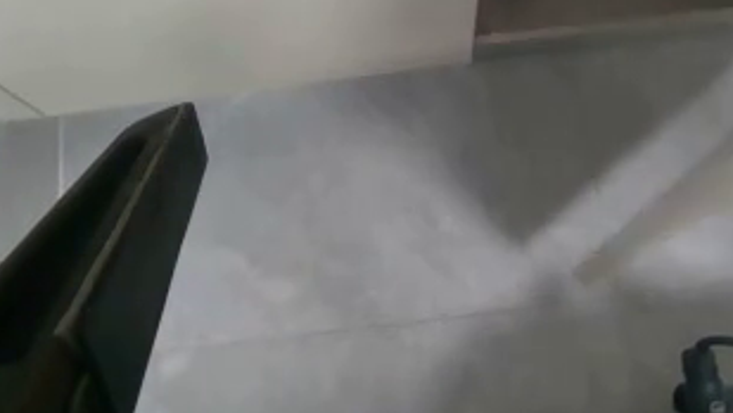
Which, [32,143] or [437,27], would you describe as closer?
[437,27]

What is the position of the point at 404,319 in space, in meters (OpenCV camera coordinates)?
(0.038, 0.108, 0.769)

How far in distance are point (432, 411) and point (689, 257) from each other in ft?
0.969

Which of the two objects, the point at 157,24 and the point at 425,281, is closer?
the point at 157,24

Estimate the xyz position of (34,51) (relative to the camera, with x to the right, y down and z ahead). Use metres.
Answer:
(-0.229, -0.109, 0.554)

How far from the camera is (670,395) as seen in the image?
2.414 ft

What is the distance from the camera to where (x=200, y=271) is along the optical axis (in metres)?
0.788

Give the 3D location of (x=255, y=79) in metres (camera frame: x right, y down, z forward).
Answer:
(-0.091, -0.106, 0.652)

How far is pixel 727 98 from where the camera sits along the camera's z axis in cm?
78.9

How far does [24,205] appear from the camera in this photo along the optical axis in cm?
74.8

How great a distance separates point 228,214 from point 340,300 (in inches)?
5.56

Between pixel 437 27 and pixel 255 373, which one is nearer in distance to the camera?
pixel 437 27

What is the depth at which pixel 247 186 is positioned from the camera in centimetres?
80.2

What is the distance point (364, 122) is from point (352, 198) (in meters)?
0.081

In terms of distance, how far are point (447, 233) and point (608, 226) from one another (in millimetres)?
163

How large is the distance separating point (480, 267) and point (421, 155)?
5.07 inches

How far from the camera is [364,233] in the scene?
2.584ft

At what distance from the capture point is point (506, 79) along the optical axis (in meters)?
0.811

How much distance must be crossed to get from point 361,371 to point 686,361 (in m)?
0.316

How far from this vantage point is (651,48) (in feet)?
2.651

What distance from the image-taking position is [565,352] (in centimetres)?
75.1
